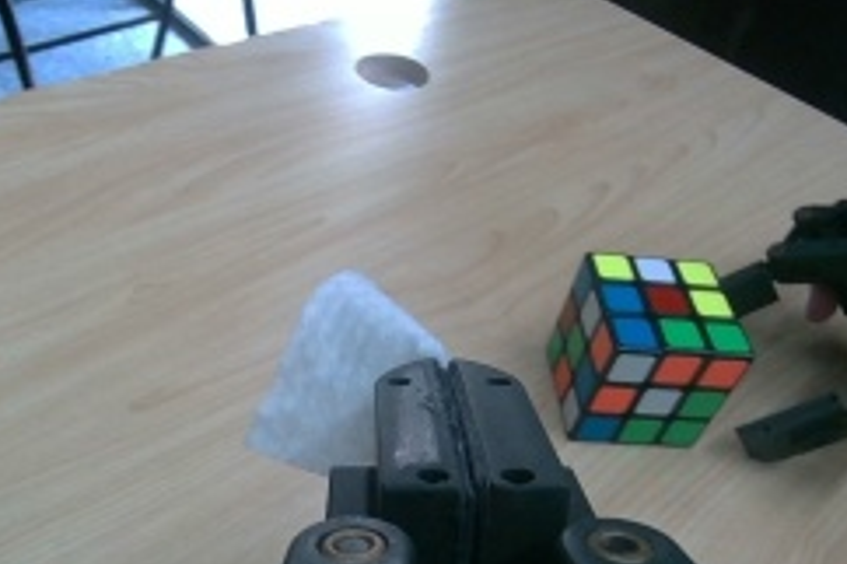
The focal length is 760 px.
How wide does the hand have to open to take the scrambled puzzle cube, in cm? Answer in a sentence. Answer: The breadth of the scrambled puzzle cube is about 8.0 centimeters.
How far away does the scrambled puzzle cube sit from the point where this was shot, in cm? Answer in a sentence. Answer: From the lens, the scrambled puzzle cube is about 27.8 centimeters away.
